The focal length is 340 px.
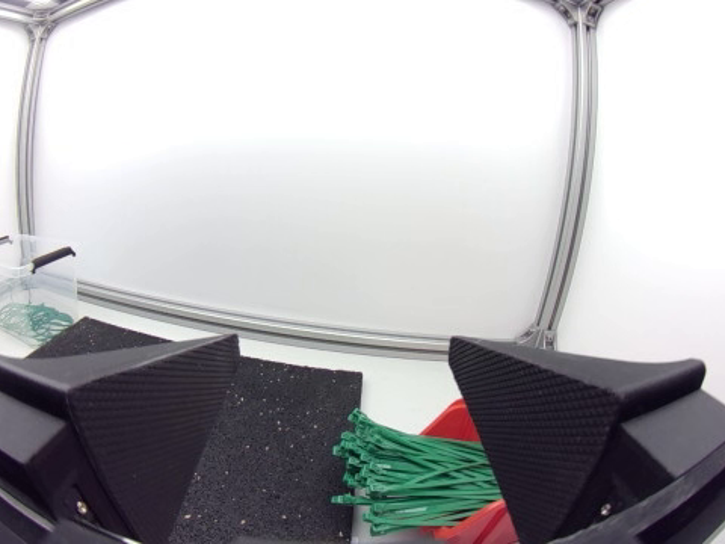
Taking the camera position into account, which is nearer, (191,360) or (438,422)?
(191,360)

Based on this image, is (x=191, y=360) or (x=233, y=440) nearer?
(x=191, y=360)

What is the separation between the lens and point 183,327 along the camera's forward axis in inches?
25.05

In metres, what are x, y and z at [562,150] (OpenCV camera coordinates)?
(0.388, -0.227, 0.550)

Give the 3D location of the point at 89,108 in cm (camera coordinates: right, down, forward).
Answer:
(-63.6, -37.6, 54.5)

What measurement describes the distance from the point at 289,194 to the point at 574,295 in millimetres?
567

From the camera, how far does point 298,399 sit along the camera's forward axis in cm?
47.6

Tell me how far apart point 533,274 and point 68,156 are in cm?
110.6

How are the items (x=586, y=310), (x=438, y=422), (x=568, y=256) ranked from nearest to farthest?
(x=438, y=422) → (x=586, y=310) → (x=568, y=256)

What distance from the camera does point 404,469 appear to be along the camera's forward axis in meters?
0.29

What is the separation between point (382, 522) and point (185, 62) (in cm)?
77.8

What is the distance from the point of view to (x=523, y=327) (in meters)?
0.66

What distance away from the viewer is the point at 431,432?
1.133 feet

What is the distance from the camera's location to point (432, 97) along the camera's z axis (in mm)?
538

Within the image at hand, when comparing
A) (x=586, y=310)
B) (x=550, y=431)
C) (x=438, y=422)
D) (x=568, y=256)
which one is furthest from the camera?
(x=568, y=256)

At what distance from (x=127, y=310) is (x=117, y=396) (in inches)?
30.41

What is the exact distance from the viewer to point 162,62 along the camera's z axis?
520 millimetres

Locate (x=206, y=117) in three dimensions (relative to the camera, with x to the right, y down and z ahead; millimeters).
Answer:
(-296, -293, 558)

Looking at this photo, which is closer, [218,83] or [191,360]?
[191,360]

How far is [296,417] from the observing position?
1.441 feet

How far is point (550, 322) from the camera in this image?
61.6 cm

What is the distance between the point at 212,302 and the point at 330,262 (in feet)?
0.89

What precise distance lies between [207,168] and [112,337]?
14.94 inches
